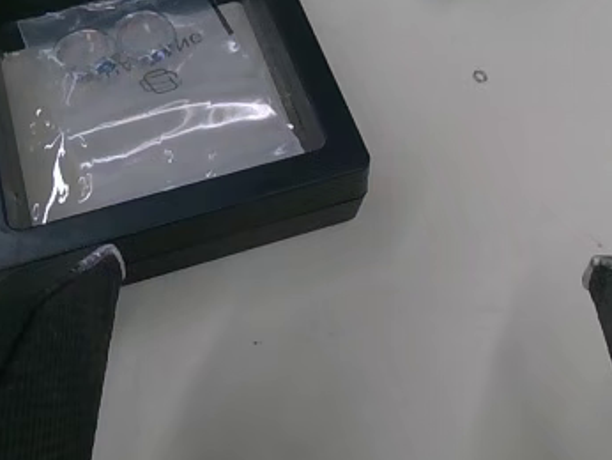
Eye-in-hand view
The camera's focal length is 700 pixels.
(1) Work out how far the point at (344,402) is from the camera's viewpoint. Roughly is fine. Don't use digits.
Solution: twelve centimetres
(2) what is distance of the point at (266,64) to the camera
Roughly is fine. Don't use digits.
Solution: fifteen centimetres
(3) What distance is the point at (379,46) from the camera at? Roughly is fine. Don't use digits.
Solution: sixteen centimetres
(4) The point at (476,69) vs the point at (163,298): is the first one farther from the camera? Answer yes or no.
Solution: yes
